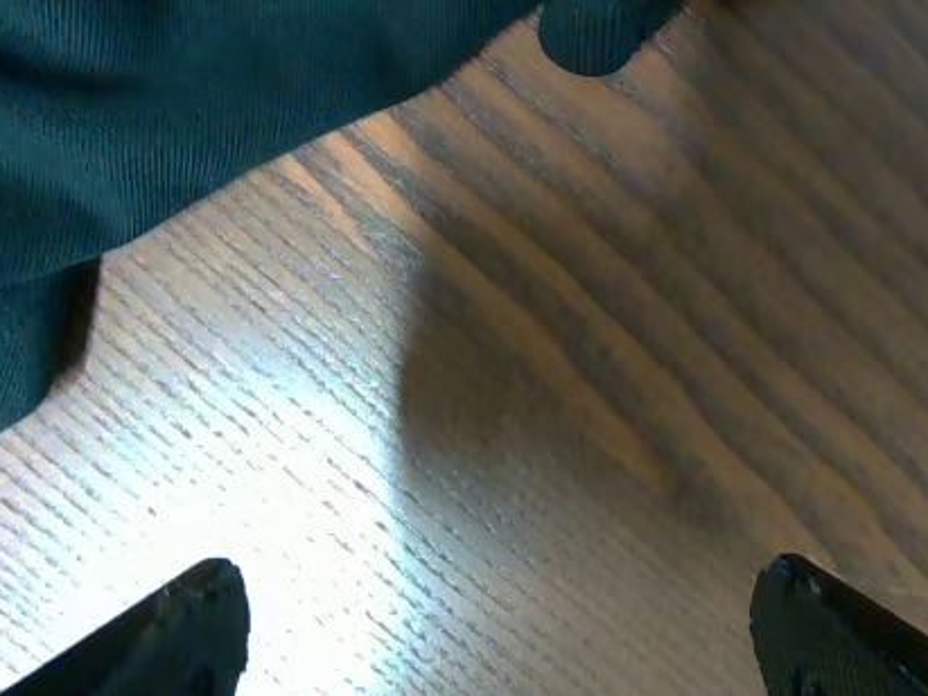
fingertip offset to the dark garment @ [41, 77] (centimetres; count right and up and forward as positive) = [-7, +6, +5]
